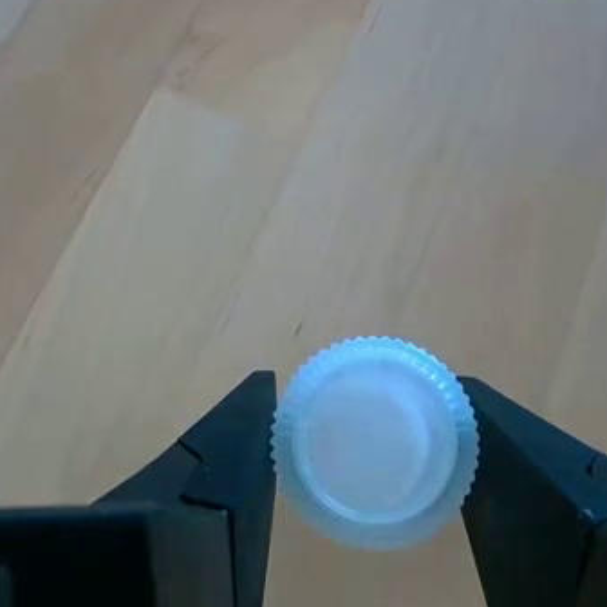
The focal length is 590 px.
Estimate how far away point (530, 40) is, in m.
0.19
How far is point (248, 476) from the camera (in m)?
0.07
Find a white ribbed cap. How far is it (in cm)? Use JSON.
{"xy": [374, 427], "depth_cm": 8.9}
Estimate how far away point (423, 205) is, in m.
0.17
